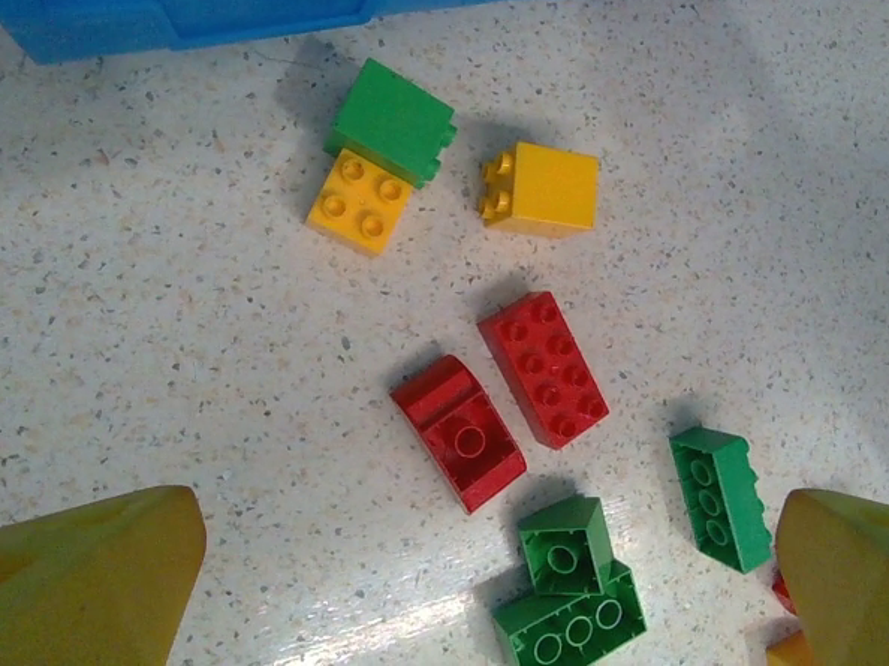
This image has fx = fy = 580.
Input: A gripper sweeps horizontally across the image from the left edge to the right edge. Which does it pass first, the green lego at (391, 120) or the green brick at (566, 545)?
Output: The green lego.
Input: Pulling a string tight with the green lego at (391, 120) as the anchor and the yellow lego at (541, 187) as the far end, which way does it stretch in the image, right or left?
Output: Right.
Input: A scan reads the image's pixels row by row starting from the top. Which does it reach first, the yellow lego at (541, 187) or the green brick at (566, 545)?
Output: The yellow lego.
